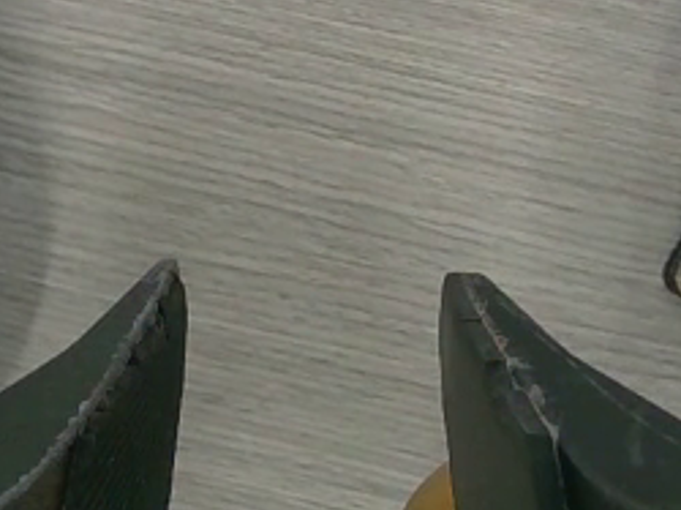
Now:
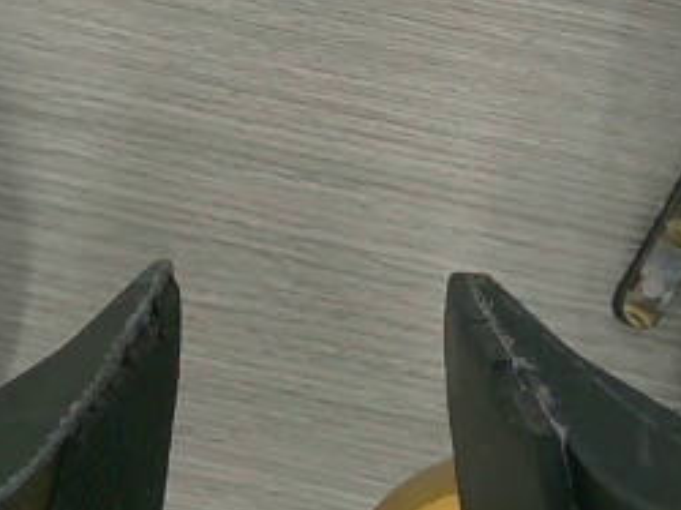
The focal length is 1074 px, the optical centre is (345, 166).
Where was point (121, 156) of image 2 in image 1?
[148, 112]
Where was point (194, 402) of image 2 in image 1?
[222, 369]
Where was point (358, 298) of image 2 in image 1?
[394, 264]
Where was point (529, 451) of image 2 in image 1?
on the gripper
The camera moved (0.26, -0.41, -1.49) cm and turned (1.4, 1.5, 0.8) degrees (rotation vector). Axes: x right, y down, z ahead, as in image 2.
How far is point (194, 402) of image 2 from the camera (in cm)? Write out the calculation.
Match in image 1: (222, 369)
Lens distortion: small
Without the rotation = (222, 369) rotated by (-1.4, -1.5, -0.8) degrees = (196, 399)
Disparity in y = 399 - 402 = -3 px, too small to triangulate
Depth by eye ~ 29.1 cm
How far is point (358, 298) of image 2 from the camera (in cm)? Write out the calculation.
Match in image 1: (394, 264)
Lens distortion: small
Without the rotation = (394, 264) rotated by (-1.4, -1.5, -0.8) degrees = (367, 290)
Disparity in x = 367 - 358 = 9 px, too small to triangulate
Depth by eye ~ 29.4 cm
